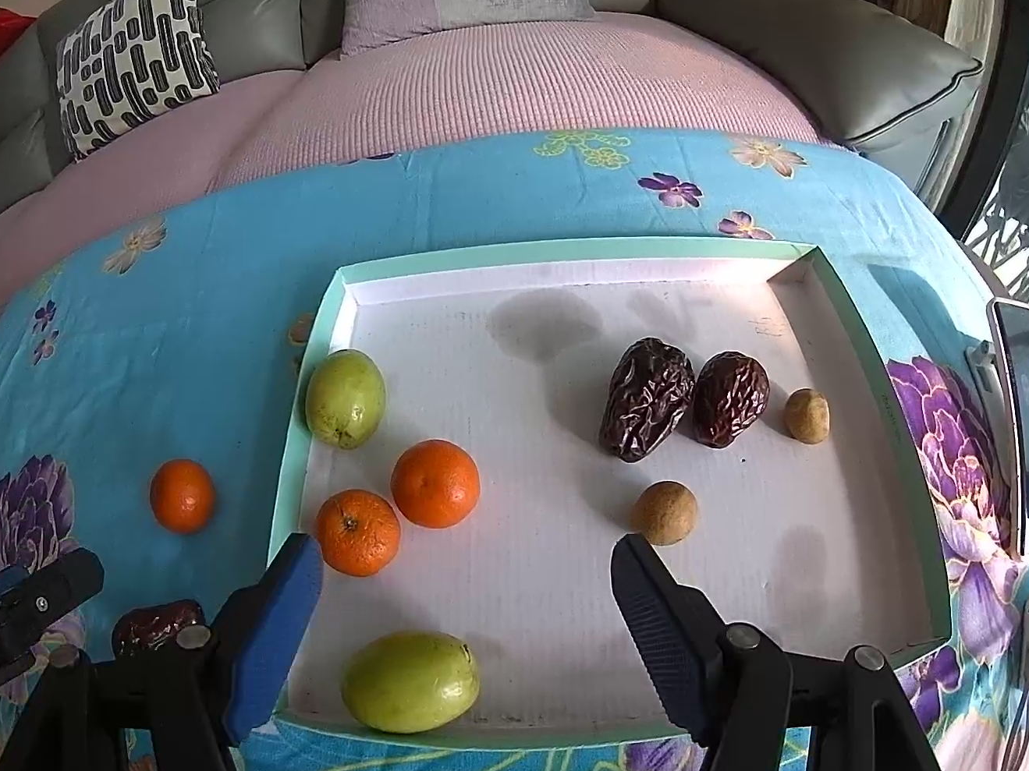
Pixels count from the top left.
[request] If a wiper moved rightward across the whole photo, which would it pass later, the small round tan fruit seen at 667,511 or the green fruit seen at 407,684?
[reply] The small round tan fruit.
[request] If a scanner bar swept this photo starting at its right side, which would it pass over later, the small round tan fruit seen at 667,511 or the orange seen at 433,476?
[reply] The orange.
